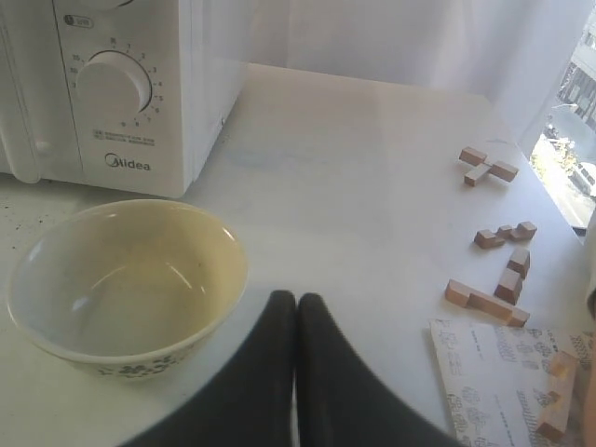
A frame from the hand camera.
How far off is the bowl at 126,278 from whoever took this picture? Tell me briefly.
=> Approximately 31.9 centimeters.
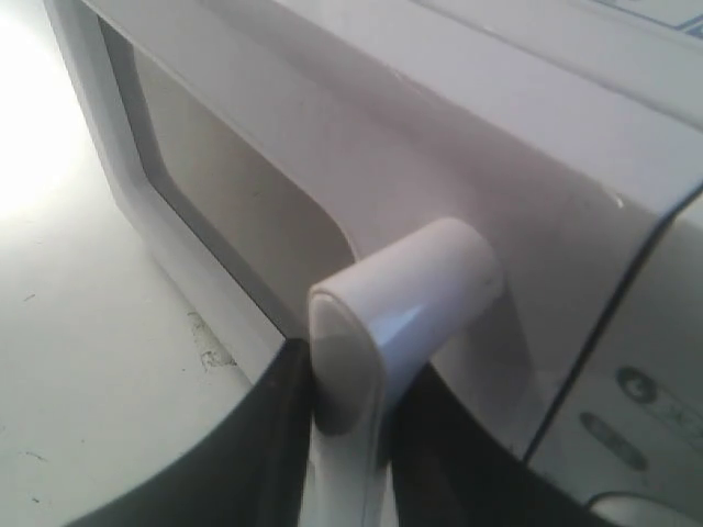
How far off is the handle at 363,374 from whoever took this picture? Tell me briefly.
=> Approximately 8.9 centimeters.
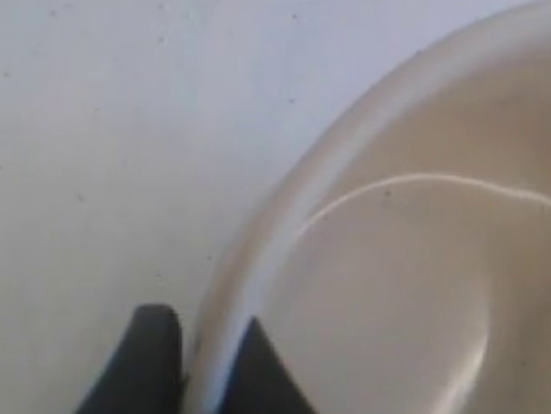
How far off is the bowl at 517,290 from whoever took this picture? Tell me briefly.
=> Approximately 17.5 centimeters.
